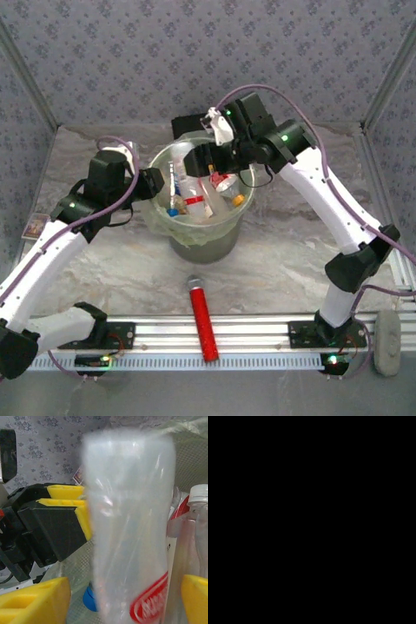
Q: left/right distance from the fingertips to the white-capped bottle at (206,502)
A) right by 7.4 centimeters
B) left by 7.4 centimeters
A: A) right by 7.4 centimeters
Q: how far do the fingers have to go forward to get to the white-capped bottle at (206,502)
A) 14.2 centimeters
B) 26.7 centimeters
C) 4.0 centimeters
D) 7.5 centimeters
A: D) 7.5 centimeters
